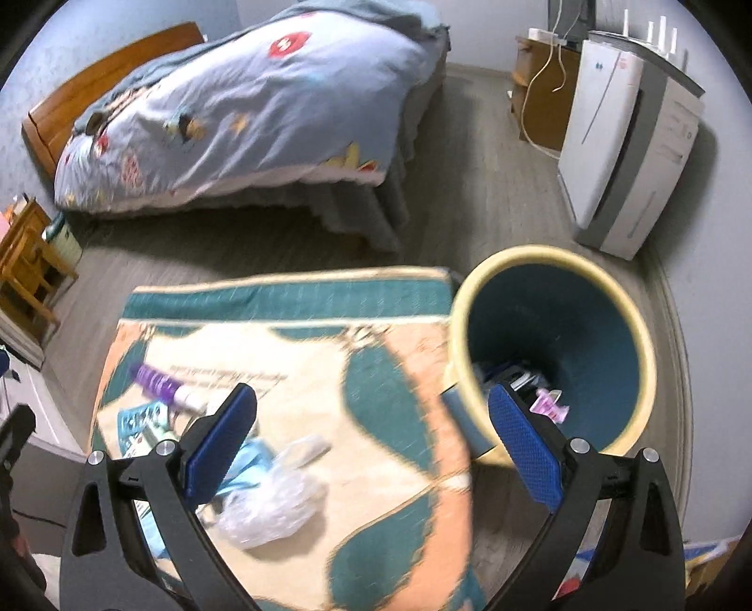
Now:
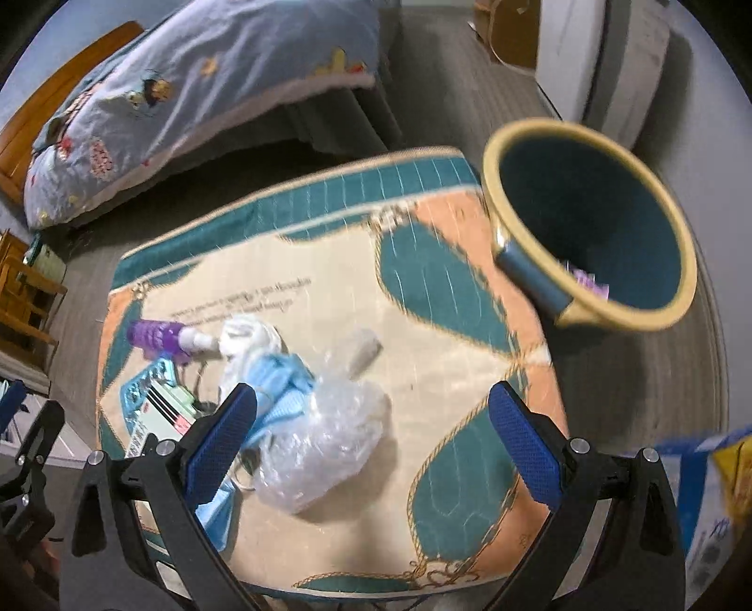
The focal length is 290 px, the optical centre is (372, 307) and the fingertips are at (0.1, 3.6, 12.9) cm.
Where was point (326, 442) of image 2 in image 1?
[270, 511]
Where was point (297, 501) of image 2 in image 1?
[243, 544]
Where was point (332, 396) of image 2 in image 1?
[283, 479]
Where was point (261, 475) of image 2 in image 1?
[221, 520]
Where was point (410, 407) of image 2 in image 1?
[342, 497]
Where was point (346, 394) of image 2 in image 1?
[293, 480]
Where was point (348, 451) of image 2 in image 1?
[284, 522]
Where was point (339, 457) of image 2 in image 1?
[276, 524]
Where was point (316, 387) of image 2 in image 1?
[272, 470]
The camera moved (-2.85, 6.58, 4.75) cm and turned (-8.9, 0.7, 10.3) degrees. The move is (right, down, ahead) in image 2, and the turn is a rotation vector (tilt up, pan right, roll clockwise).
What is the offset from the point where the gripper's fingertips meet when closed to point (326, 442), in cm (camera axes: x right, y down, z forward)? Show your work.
Match in image 1: (270, 511)
Lens distortion: too large to triangulate
Depth ≈ 14.8 cm
Right of the camera ≈ -2.5 cm
Down from the camera ≈ 7.5 cm
From the fingertips = (right, down, depth) − fingertips = (-2.5, 7.5, 14.8) − (0.1, 3.6, 12.9) = (-2.6, 3.9, 1.9) cm
Would the fingertips close on that exact spot? no
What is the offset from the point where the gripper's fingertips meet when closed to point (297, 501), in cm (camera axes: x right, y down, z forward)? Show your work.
Match in image 1: (243, 544)
Lens distortion: too large to triangulate
Depth ≈ 13.9 cm
Right of the camera ≈ -4.4 cm
Down from the camera ≈ 11.5 cm
From the fingertips = (right, down, depth) − fingertips = (-4.4, 11.5, 13.9) − (0.1, 3.6, 12.9) = (-4.5, 7.9, 1.0) cm
Would the fingertips close on that exact spot? no
